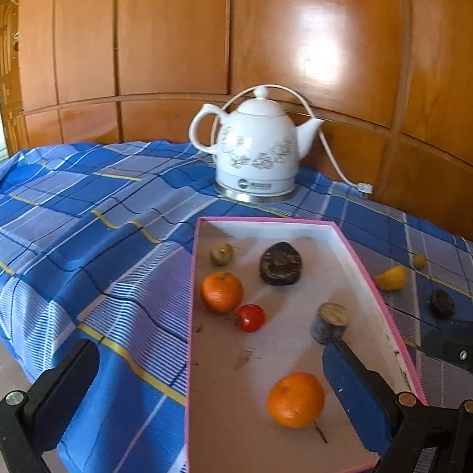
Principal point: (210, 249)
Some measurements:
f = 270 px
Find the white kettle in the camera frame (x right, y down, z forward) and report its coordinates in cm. [7.7, -17.6, 39.0]
